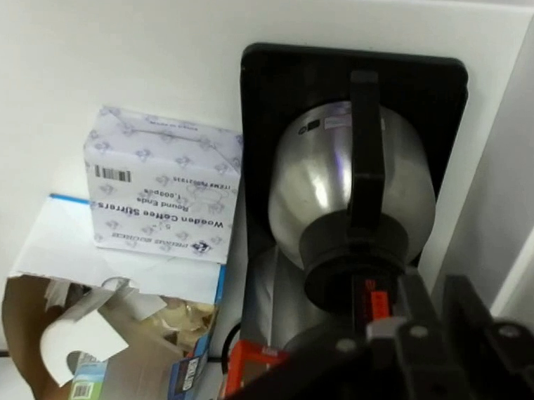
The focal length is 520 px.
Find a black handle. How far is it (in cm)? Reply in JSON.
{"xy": [367, 156], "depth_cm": 39.3}
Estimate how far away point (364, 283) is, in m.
0.314
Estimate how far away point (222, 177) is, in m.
0.506
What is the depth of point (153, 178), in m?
0.503
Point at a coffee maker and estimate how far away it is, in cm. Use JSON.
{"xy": [352, 113], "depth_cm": 41.6}
